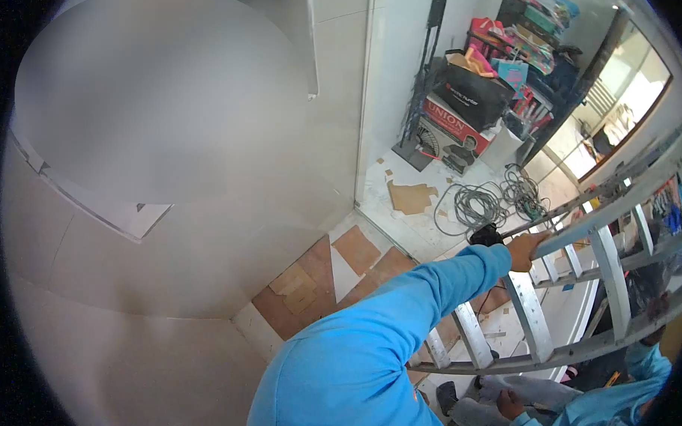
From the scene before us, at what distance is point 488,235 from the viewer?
1.343 meters

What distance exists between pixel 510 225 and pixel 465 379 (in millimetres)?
1190

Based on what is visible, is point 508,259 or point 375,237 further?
point 375,237

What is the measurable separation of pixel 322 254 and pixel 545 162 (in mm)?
2247

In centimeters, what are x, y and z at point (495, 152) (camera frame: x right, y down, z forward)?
(132.8, -51.7, 162.0)

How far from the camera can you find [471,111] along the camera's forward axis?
3.712 ft

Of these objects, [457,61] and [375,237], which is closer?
[457,61]

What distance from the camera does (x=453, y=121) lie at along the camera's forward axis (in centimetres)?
124.7

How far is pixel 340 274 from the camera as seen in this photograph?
1.348m

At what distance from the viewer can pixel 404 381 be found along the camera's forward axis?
16.0 cm

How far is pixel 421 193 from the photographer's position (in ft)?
5.109

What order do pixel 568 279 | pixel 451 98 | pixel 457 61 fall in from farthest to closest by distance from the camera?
pixel 451 98 → pixel 457 61 → pixel 568 279

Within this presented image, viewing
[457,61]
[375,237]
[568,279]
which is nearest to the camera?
[568,279]

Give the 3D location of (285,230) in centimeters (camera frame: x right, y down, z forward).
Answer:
(-32.0, 10.3, 130.0)

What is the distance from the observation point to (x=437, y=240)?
1.408 metres

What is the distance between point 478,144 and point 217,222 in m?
1.559

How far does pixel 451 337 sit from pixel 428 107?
4.908 ft

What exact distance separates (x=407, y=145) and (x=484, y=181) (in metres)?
0.705

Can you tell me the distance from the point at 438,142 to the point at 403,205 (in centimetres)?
54.3

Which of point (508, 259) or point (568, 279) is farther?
point (568, 279)

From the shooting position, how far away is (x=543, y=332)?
35.7 cm

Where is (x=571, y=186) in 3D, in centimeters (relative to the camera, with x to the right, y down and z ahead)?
(271.8, -28.5, 169.7)

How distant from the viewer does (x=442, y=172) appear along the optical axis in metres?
1.599
